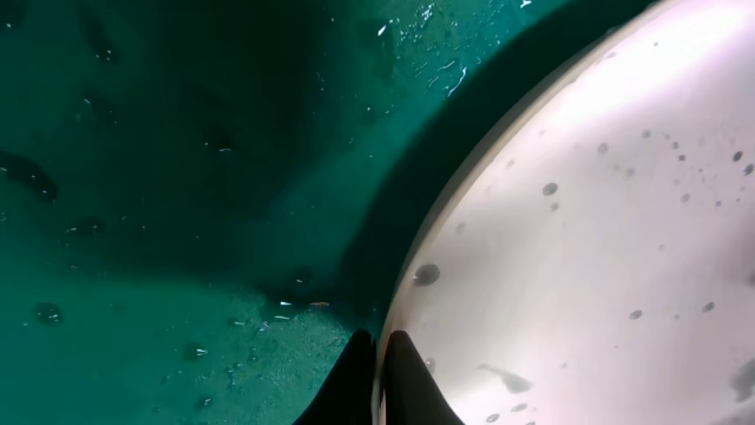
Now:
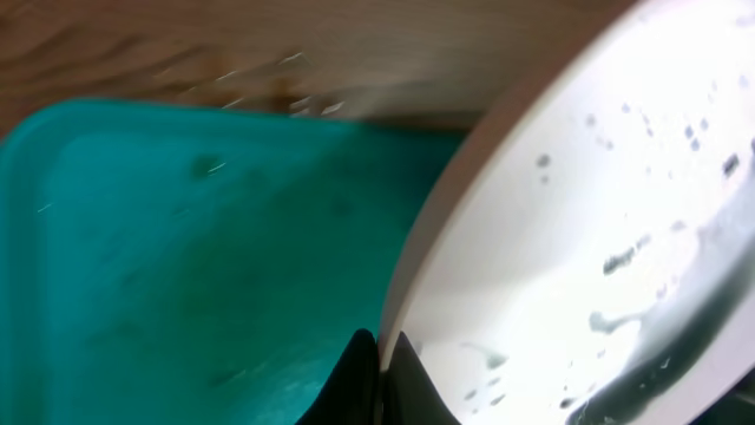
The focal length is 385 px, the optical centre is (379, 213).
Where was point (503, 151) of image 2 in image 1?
moved
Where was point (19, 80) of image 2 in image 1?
out of view
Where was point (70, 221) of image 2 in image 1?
out of view
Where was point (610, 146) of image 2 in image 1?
moved
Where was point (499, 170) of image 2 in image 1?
moved
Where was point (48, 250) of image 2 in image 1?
out of view
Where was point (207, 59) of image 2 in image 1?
out of view
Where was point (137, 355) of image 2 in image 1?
[43, 277]
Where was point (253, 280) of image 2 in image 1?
[363, 80]
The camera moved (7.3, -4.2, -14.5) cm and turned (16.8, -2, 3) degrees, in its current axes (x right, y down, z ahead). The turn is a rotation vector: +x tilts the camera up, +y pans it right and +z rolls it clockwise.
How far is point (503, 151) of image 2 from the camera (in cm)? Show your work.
Same point in image 1: it moved, so can't triangulate
Estimated depth ≈ 8.5 cm
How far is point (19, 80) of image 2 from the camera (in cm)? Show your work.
Same point in image 1: out of view, so can't triangulate
Estimated depth ≈ 19.4 cm
